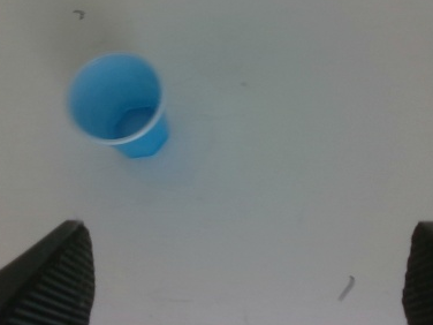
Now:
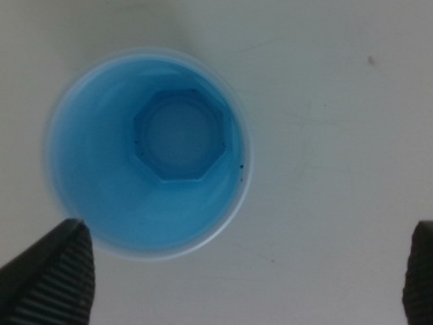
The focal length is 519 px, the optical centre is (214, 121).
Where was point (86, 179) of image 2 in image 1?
[92, 129]
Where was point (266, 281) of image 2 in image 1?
[198, 218]
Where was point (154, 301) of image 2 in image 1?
[130, 235]
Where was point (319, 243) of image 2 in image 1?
[229, 192]
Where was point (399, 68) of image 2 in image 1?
[267, 94]
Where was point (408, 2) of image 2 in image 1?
[269, 62]
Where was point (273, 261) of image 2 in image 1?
[202, 205]
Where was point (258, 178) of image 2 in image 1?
[192, 158]
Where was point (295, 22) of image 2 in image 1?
[210, 76]
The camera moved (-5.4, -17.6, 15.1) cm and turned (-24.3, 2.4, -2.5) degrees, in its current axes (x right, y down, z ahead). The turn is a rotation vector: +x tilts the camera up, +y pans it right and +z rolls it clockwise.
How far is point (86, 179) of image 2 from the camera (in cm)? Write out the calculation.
Match in image 1: (92, 129)
Lens distortion: small
Without the rotation = (92, 129) rotated by (24.3, -2.4, 2.5) degrees = (61, -112)
Parallax in y = -112 - 179 = -291 px
Pixels from centre = -112 - 121 = -233 px
Depth = (focal length · move down - pixels from centre · move ahead) / parallax = (519 · (-17.6) - (-233) · 15.1) / (-291) = (-9134.4 - (-3518.3)) / (-291) = -5616.1 / (-291) = 19.3 cm
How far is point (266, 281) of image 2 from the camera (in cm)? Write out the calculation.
Match in image 1: (198, 218)
Lens distortion: small
Without the rotation = (198, 218) rotated by (24.3, -2.4, 2.5) degrees = (176, -7)
Parallax in y = -7 - 281 = -288 px
Pixels from centre = -7 - 121 = -128 px
Depth = (focal length · move down - pixels from centre · move ahead) / parallax = (519 · (-17.6) - (-128) · 15.1) / (-288) = (-9134.4 - (-1932.8)) / (-288) = -7201.6 / (-288) = 25.0 cm
